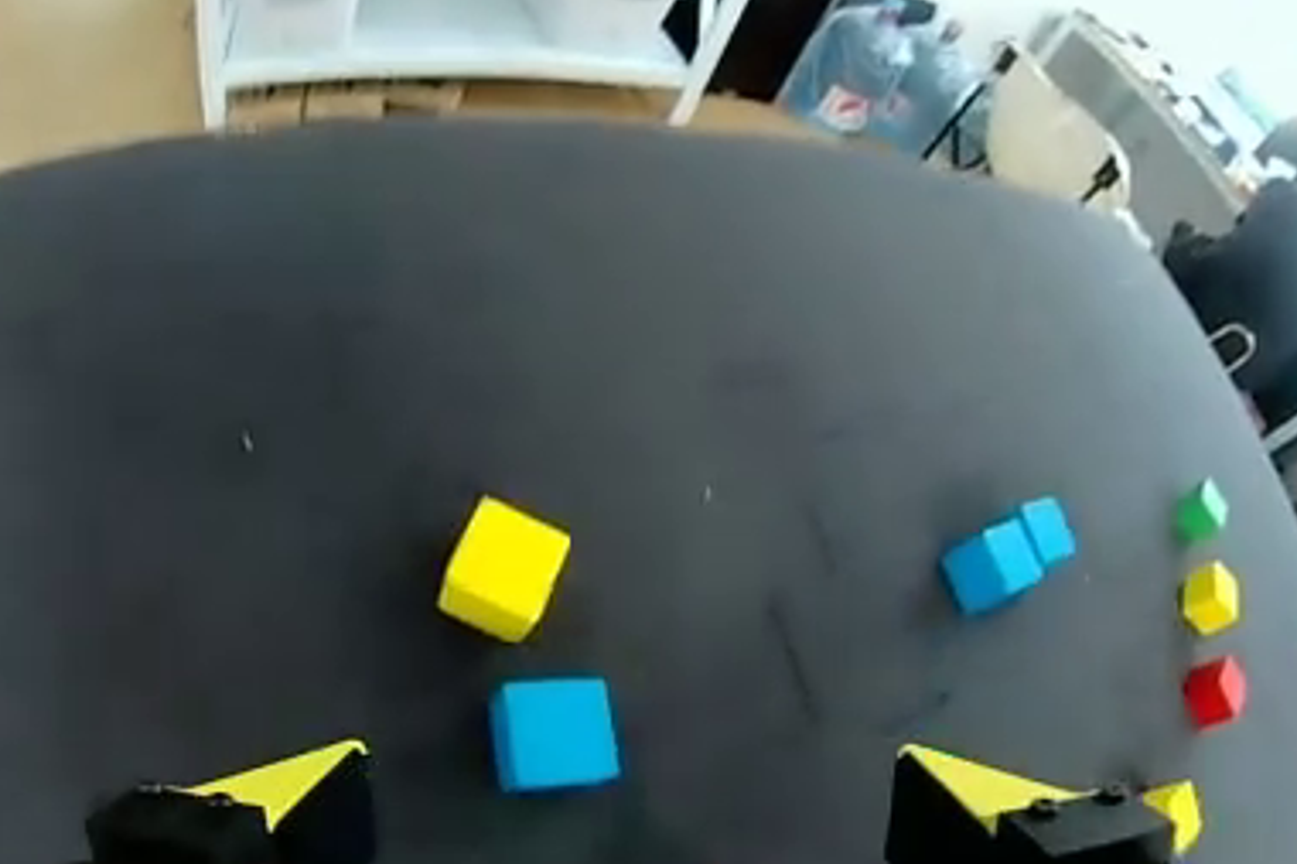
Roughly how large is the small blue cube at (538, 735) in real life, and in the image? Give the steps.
Actual size ≈ 3.5 cm
Edge pixels: (494, 741), (616, 727)
Apparent size = √((616 - 494)² + (741 - 727)²) = 123 px
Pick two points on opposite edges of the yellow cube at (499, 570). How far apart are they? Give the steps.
Actual size ≈ 3.2 cm
Edge pixels: (454, 547), (551, 596)
Apparent size = √((551 - 454)² + (596 - 547)²) = 109 px
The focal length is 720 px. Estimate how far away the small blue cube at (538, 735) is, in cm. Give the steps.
Distance = focal length · actual size / apparent size = 720 · 3.5 / 123 = 20.5 cm
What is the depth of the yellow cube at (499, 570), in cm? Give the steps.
Distance = focal length · actual size / apparent size = 720 · 3.2 / 109 = 21.1 cm
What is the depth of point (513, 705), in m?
0.191
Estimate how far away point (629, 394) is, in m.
0.290
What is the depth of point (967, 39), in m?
2.216
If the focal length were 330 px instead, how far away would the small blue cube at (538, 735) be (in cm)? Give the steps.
Distance = focal length · actual size / apparent size = 330 · 3.5 / 123 = 9.4 cm
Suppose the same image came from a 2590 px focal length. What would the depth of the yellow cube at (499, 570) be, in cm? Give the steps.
Distance = focal length · actual size / apparent size = 2590 · 3.2 / 109 = 76.0 cm
